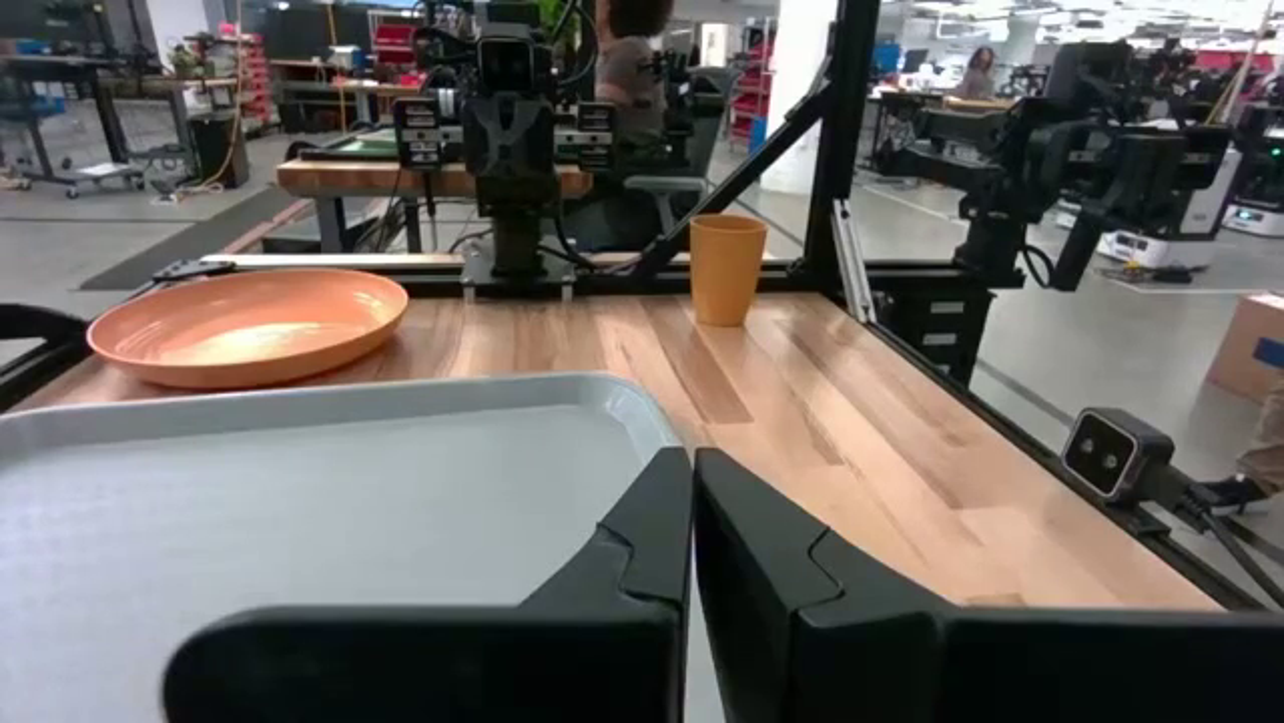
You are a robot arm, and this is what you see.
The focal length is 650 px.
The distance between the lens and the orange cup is 632mm.
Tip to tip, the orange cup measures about 116mm.
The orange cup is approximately 69mm in width.
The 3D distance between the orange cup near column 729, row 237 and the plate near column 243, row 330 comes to 473mm.
